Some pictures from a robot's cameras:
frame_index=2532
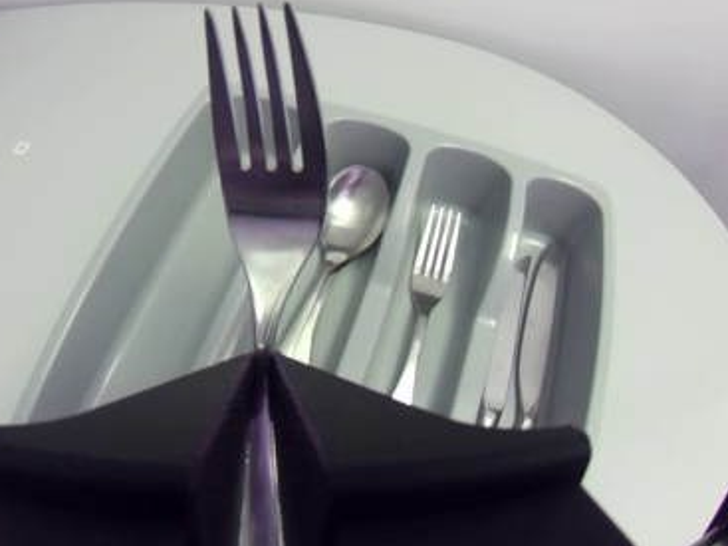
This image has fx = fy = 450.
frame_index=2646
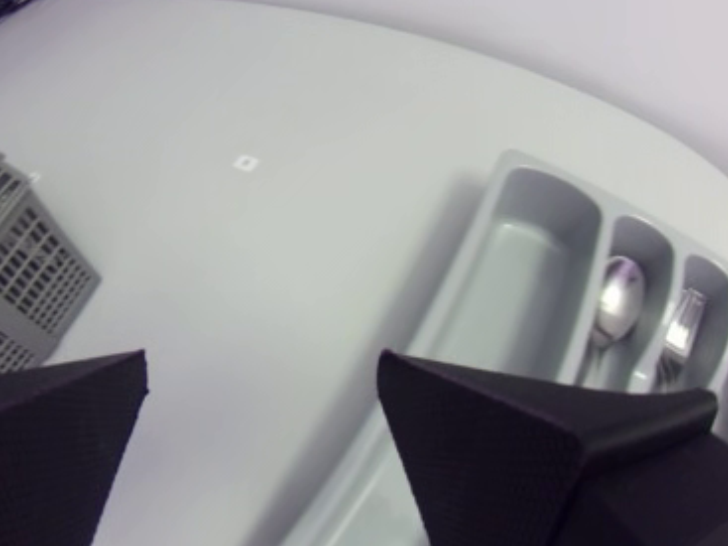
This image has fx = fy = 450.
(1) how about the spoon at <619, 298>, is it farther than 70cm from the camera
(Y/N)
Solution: N.
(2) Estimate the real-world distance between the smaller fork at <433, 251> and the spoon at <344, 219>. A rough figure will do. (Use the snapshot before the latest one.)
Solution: Around 6cm, point to point.
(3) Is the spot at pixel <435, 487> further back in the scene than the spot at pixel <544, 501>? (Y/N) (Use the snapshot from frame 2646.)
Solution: Y.
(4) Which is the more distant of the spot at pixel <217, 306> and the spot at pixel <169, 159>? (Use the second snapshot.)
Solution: I'd go with the spot at pixel <169, 159>.
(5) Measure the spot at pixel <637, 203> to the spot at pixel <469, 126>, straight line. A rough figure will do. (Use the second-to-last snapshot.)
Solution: It comes to 17cm.
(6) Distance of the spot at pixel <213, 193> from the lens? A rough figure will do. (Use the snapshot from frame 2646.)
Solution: Maybe 35cm.
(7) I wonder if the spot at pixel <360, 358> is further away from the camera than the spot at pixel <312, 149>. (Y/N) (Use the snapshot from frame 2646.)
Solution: N.
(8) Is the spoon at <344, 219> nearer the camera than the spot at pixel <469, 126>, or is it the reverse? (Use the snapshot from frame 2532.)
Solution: The closer one is the spoon at <344, 219>.
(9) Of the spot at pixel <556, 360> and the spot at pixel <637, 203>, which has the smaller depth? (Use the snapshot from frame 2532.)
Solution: The spot at pixel <556, 360>, it seems.
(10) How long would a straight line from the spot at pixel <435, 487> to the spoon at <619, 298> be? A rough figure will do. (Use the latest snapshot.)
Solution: About 26cm, straight-line.
